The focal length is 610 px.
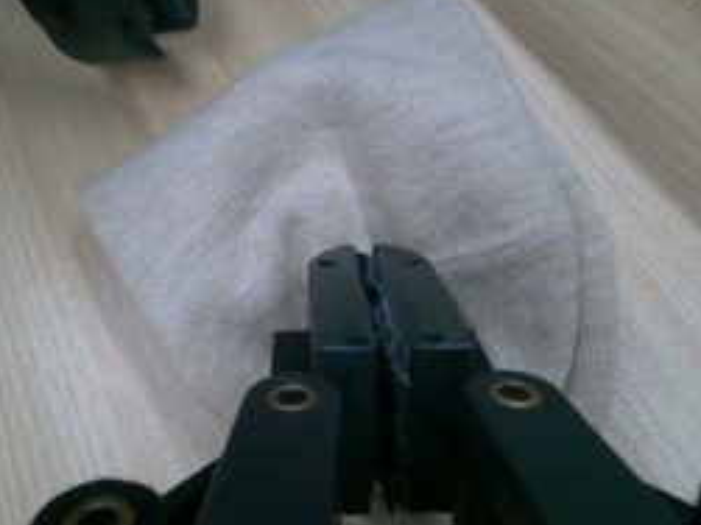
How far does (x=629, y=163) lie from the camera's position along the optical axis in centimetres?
13.4

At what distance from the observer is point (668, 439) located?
0.110 meters

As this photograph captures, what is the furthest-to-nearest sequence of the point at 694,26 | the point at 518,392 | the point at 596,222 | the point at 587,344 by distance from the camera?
the point at 694,26, the point at 596,222, the point at 587,344, the point at 518,392

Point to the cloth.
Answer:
(392, 132)

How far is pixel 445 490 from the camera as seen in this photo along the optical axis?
0.232 ft

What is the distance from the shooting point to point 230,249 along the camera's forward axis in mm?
104

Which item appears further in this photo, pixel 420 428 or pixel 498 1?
pixel 498 1

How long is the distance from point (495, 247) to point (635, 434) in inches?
1.74

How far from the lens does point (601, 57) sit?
0.482 feet

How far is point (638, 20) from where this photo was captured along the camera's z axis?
151 millimetres

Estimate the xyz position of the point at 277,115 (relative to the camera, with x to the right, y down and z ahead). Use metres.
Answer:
(-0.014, -0.027, 0.111)

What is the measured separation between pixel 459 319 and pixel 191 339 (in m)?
0.049

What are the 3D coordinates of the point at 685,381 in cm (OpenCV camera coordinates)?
(6.1, 2.2, 11.4)

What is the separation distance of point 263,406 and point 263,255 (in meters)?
0.045

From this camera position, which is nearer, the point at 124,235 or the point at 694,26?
the point at 124,235

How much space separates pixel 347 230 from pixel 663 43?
0.098 metres

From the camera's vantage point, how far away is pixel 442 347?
0.068m

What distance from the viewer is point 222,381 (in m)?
0.099
